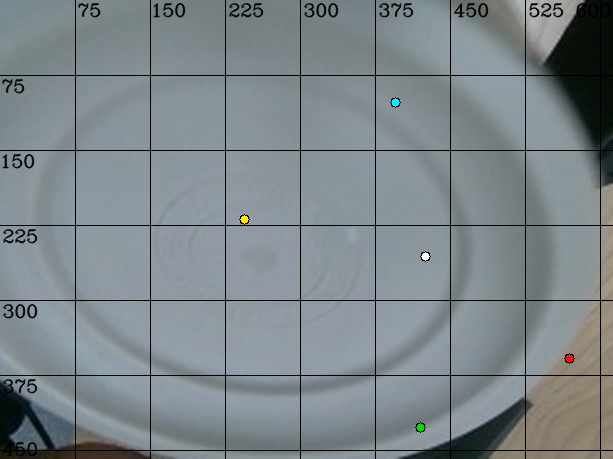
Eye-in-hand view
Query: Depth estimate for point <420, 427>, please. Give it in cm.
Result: About 7.7 centimeters.
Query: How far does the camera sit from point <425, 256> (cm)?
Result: Somewhere near 6.3 centimeters.
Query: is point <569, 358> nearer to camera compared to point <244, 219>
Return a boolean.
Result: false
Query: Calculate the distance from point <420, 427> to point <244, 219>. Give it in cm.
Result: Estimated: 4.1 centimeters.
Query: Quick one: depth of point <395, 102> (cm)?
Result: Point <395, 102> sits about 5.0 centimeters away.
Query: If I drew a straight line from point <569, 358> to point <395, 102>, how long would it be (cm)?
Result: About 18.8 centimeters.
